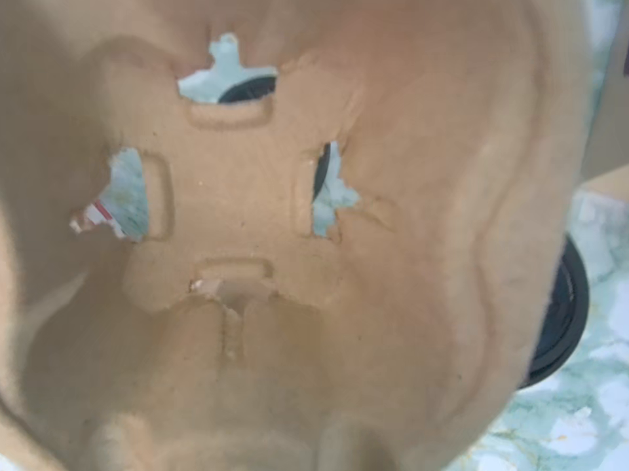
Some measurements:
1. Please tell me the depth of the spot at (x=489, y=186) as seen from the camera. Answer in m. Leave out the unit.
0.074
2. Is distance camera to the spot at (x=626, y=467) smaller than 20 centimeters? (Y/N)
N.
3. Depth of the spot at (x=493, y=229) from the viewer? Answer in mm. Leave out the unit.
75
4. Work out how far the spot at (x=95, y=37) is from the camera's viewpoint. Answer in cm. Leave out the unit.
7.4
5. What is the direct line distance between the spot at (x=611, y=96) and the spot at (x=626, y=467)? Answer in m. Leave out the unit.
0.237
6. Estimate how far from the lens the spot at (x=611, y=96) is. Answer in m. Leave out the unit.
0.354
